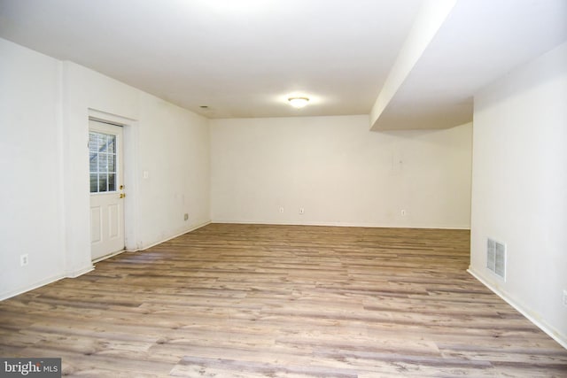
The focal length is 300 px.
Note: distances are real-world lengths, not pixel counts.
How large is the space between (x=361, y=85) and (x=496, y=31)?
2.49m

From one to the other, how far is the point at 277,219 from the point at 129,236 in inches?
135

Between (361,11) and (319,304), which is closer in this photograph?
(361,11)

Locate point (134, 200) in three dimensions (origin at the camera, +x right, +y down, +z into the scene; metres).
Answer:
(-2.37, 0.18, 4.77)

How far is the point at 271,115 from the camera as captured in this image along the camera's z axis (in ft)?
22.8

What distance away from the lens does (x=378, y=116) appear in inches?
203

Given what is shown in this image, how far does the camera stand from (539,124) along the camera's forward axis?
8.28ft

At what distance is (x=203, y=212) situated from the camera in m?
7.15

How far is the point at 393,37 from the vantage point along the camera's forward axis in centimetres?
284

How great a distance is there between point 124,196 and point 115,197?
153 mm

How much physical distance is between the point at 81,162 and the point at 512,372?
4.59m

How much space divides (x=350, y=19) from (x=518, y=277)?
2796 mm

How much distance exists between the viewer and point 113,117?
4340 mm

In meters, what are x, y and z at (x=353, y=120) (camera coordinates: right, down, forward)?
(1.62, -1.57, 6.92)

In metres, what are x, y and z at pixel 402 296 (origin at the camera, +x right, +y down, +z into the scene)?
(1.22, 1.10, 3.08)

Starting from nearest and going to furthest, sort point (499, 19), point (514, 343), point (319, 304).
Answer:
1. point (499, 19)
2. point (514, 343)
3. point (319, 304)

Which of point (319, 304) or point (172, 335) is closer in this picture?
point (172, 335)

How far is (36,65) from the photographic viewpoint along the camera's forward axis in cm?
325

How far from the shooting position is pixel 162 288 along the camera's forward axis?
330 cm

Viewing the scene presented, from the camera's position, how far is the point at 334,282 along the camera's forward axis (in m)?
3.45

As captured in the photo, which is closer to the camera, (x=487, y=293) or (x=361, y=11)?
(x=361, y=11)

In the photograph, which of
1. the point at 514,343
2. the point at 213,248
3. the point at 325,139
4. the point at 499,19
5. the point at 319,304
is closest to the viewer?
the point at 499,19

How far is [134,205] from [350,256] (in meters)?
3.47
